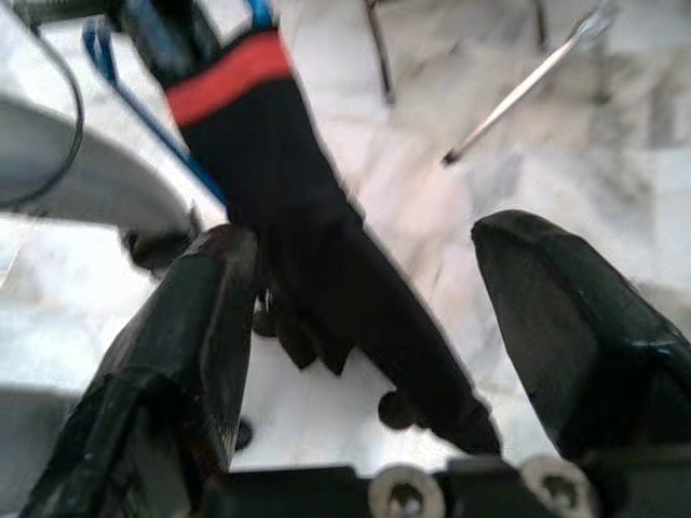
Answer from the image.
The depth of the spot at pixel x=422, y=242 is ninety-four centimetres.
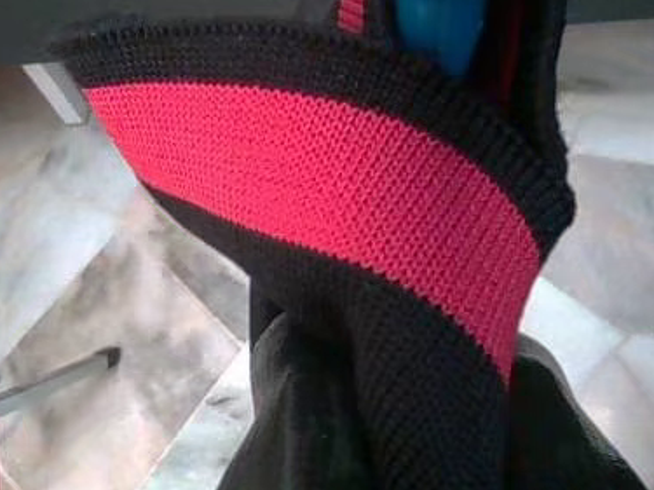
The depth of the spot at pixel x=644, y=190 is ninety-one centimetres.
